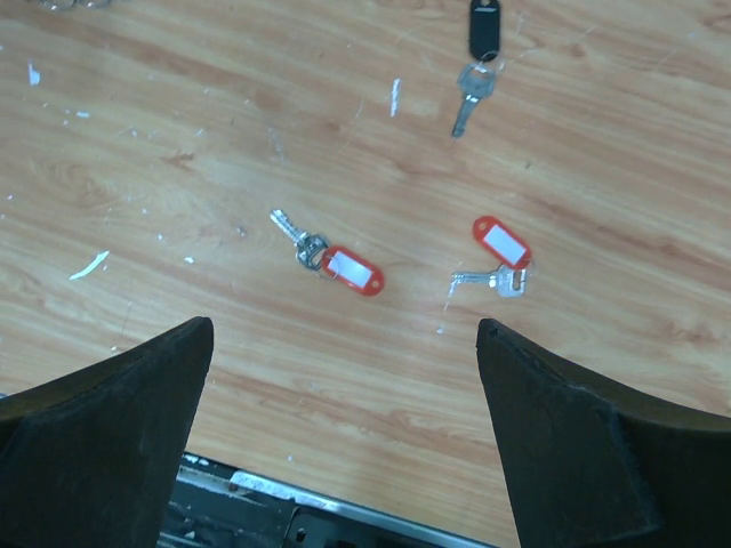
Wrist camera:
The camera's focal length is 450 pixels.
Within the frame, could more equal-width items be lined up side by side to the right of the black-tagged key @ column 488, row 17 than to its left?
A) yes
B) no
B

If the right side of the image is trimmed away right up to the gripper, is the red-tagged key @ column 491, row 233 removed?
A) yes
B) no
A

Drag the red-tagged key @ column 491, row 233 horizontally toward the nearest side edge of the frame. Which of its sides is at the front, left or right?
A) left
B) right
B

